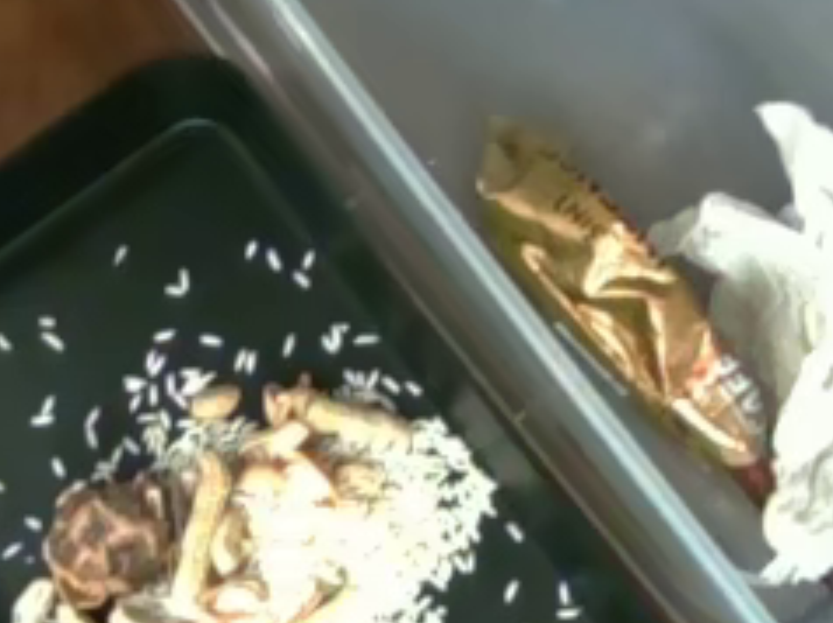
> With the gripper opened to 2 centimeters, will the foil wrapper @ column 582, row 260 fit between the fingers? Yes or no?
no
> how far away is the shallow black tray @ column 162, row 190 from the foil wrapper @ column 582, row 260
approx. 13 centimeters
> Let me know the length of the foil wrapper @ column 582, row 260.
approx. 11 centimeters
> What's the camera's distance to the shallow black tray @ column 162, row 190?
approx. 36 centimeters
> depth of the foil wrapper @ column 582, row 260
approx. 33 centimeters
